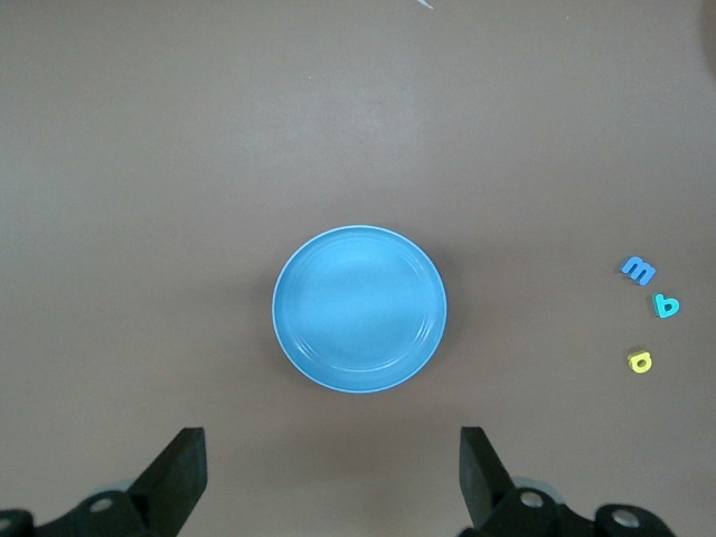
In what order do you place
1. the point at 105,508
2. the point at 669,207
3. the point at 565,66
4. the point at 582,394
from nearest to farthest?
the point at 105,508 < the point at 565,66 < the point at 669,207 < the point at 582,394

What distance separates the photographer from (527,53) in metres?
0.47

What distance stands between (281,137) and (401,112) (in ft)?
0.44

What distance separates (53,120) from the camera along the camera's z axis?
47.1cm

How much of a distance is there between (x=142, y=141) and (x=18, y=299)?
24.3 cm

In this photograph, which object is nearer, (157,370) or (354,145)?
(354,145)

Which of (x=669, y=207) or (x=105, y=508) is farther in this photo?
(x=669, y=207)

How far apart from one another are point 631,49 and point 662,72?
0.04 m

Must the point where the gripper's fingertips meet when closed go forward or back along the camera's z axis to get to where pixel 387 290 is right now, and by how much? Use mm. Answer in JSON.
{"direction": "forward", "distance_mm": 341}

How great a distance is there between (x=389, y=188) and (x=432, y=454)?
0.34m

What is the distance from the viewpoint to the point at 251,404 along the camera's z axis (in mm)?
538

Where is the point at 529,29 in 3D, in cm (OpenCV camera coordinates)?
(18.1, -26.2, 46.1)

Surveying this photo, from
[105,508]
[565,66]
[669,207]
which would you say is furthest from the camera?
[669,207]

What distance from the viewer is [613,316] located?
1.719 feet

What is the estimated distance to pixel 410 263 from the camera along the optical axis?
19.58 inches

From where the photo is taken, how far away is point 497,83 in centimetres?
47.1

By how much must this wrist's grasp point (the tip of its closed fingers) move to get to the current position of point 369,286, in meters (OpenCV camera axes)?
(0.020, -0.047, 0.341)

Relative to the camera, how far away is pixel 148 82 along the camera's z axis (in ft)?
1.53

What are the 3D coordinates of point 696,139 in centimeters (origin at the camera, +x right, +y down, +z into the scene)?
(37.8, -15.2, 48.6)

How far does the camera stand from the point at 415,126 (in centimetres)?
47.9

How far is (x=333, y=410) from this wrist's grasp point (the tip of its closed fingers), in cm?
39.3

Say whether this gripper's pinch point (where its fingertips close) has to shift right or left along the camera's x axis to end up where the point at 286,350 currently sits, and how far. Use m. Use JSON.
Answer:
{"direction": "left", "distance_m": 0.075}

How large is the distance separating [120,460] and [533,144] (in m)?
0.63

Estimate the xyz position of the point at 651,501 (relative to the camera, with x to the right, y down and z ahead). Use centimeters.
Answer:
(38.8, 30.5, 57.4)

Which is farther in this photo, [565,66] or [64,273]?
[64,273]

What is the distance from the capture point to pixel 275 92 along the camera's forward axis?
469 mm

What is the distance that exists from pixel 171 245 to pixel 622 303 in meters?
0.54
